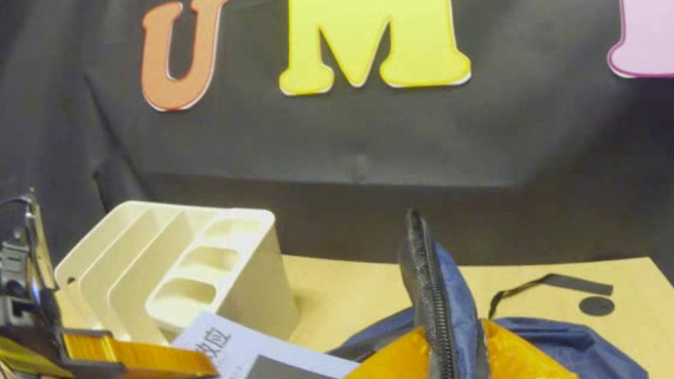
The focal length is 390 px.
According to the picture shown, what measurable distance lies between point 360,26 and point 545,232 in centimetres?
49.9

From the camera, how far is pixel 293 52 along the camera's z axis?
2.201 ft

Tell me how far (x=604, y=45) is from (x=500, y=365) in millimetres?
538

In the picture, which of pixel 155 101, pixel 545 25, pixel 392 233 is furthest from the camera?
pixel 155 101

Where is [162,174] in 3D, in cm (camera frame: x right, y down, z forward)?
(-43.2, -3.7, 88.2)

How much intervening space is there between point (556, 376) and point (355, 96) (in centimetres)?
59.8

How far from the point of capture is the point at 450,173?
1.939ft

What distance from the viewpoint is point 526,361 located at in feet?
0.32

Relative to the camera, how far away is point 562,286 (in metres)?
0.53

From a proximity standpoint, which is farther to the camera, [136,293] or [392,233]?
[392,233]

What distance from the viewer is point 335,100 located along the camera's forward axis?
653 mm

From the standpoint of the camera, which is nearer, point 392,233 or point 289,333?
point 289,333

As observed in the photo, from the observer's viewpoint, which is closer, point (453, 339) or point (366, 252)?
point (453, 339)

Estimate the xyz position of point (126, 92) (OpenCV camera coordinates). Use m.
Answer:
(-0.587, -0.272, 0.900)

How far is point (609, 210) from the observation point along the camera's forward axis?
19.98 inches

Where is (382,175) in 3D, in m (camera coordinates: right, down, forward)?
(0.075, -0.027, 0.645)

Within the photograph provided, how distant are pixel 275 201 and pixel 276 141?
0.433 feet

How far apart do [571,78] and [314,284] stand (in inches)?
22.31

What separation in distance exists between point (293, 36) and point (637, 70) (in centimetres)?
57.7

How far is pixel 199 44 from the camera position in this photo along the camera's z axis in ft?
2.52

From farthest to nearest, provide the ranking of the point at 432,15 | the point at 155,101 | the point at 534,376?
the point at 155,101 → the point at 432,15 → the point at 534,376

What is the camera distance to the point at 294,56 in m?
0.67

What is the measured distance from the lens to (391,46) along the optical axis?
0.58 meters
